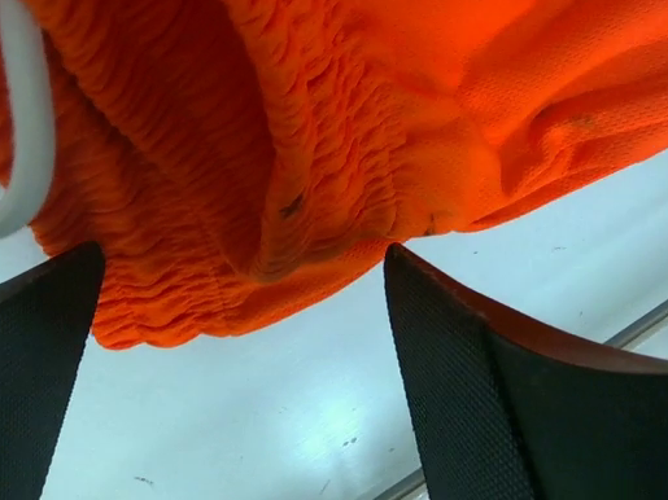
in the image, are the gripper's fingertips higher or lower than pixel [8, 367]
higher
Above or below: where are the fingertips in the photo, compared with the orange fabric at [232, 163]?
below
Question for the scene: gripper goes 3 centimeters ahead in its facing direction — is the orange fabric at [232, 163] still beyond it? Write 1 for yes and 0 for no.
0
